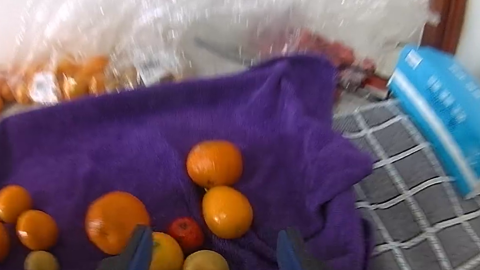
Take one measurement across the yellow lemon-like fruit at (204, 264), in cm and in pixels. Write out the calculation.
Real span ≈ 2.7 cm
Endpoints: (182, 267), (227, 262)
Span in pixels = √((227 - 182)² + (267 - 262)²) = 45 px
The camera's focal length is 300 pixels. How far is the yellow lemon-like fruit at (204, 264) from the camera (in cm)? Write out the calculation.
Distance from the camera = focal length × real span / span in pixels = 300 × 2.7 / 45 = 18.0 cm
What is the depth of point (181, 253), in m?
0.17
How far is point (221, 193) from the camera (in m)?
0.19
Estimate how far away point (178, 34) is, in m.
0.29
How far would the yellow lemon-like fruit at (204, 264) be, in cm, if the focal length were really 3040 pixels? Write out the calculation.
Distance from the camera = focal length × real span / span in pixels = 3040 × 2.7 / 45 = 182.4 cm
